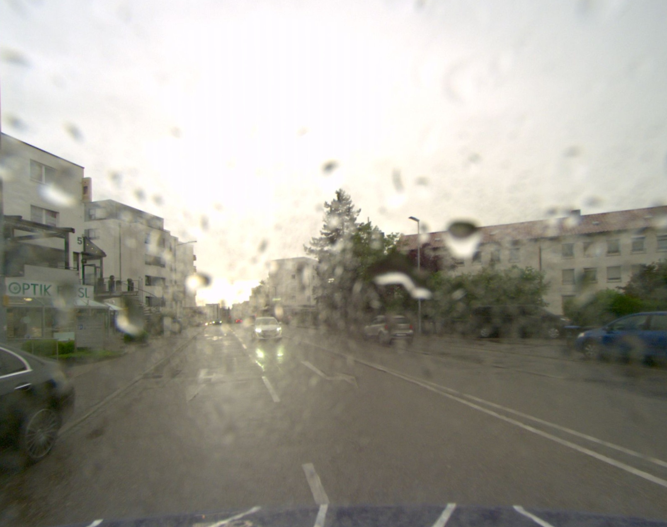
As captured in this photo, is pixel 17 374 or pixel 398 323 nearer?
pixel 17 374

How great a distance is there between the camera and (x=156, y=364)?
13455 millimetres

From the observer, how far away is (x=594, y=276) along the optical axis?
38.5m

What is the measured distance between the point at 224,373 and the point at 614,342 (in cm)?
1172

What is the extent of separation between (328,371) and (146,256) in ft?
154

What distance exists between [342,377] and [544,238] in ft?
125

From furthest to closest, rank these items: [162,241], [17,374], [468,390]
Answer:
[162,241] > [468,390] > [17,374]

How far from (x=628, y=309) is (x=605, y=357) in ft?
40.9

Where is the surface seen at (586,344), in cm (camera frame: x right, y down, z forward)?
(814, 265, 1210)

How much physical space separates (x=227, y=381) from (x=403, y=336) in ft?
32.4

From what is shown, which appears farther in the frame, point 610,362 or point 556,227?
point 556,227

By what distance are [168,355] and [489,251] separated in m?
36.7

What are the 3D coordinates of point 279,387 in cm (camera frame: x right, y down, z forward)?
(-126, 291, 848)

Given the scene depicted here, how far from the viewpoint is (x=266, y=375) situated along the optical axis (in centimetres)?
1028

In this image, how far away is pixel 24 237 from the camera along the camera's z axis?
23.1m

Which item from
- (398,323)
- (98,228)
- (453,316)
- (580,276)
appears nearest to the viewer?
(398,323)

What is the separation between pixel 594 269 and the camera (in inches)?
1512

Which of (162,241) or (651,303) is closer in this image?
(651,303)

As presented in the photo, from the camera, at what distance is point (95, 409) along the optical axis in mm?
6728

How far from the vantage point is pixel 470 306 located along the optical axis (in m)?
25.5

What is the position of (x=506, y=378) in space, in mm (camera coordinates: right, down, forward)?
(4296, 2883, 9152)

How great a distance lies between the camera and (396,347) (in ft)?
56.0

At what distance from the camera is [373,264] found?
100 feet
